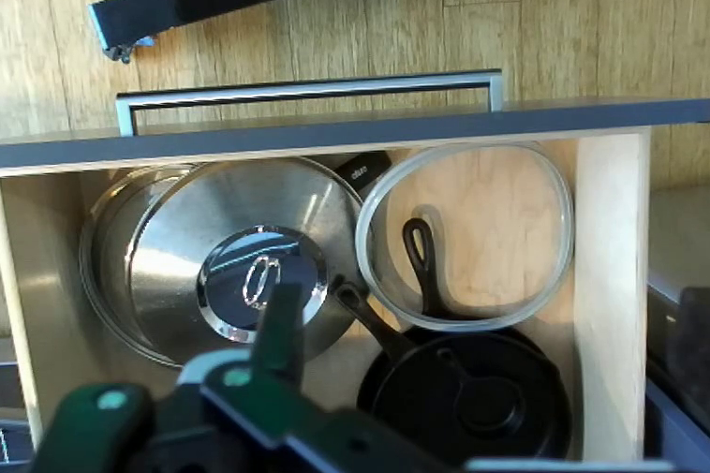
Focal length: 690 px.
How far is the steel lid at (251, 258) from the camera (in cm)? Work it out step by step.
Actual size ≈ 25.2 cm
Endpoints: (130, 266), (354, 253)
Size in the image = √((354 - 130)² + (266 - 253)²) = 224 px
Distance from the camera = focal length × actual size / size in the image = 690 × 25.2 / 224 = 77.6 cm
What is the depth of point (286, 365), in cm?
12.6
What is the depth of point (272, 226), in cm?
76.2
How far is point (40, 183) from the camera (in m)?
0.724
